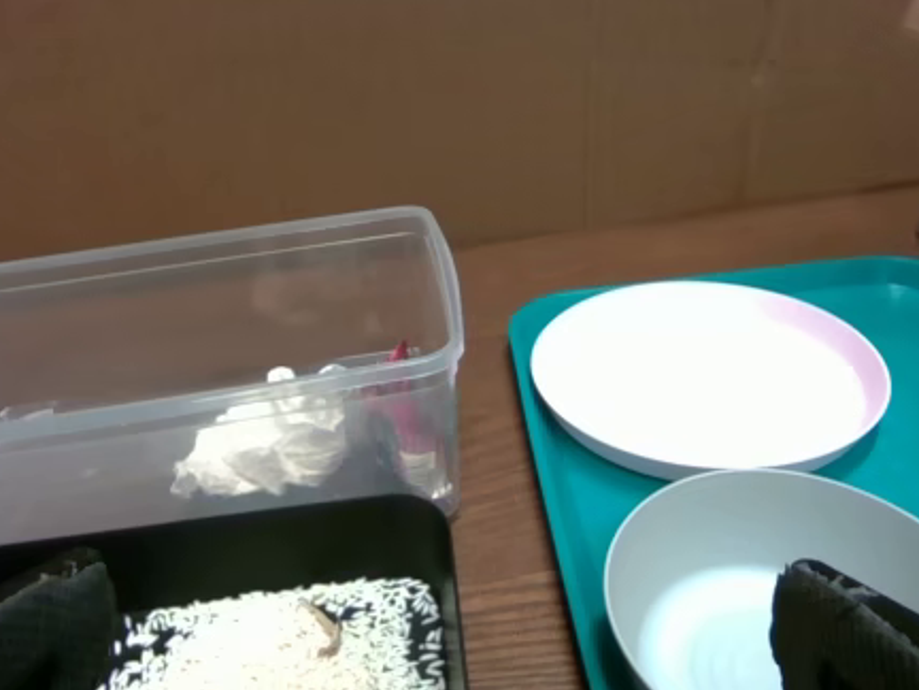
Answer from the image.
Input: What is the distance that the fingertips are from the plate at (703, 375)? Measure in millimetres. Leave out the unit.
Output: 337
Input: I need the distance from the fingertips to the bowl at (715, 533). Measure in millimetres. Leave out the unit.
Output: 210
Input: How far off is the black tray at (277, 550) from the hand's fingertips? Measure in millimetres. Leave out the unit.
Output: 213
